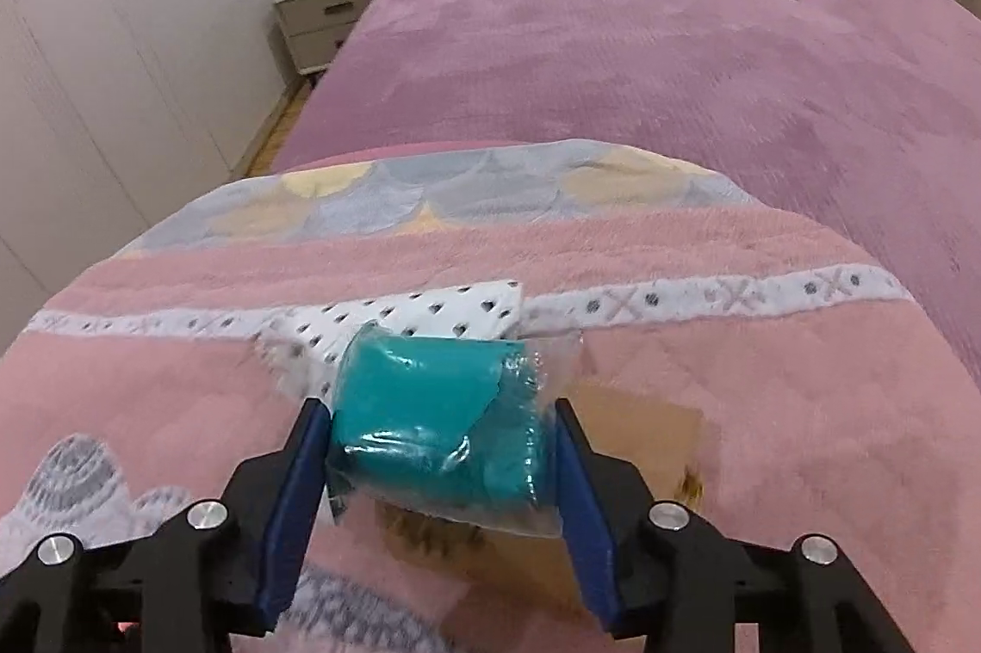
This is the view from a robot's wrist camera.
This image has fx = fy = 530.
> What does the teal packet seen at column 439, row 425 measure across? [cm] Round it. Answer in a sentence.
A grasp on the teal packet seen at column 439, row 425 requires a jaw opening of about 5 cm.
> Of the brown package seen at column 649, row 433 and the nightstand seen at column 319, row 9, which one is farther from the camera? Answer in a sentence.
Ranking the nightstand seen at column 319, row 9 and the brown package seen at column 649, row 433 by depth, the farther comes out as the nightstand.
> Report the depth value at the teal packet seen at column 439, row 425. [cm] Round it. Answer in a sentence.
The camera is separated from the teal packet seen at column 439, row 425 by 11 cm.
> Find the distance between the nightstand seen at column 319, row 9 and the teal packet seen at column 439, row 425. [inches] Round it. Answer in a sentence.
The Euclidean distance from the nightstand seen at column 319, row 9 to the teal packet seen at column 439, row 425 measures 77 in.
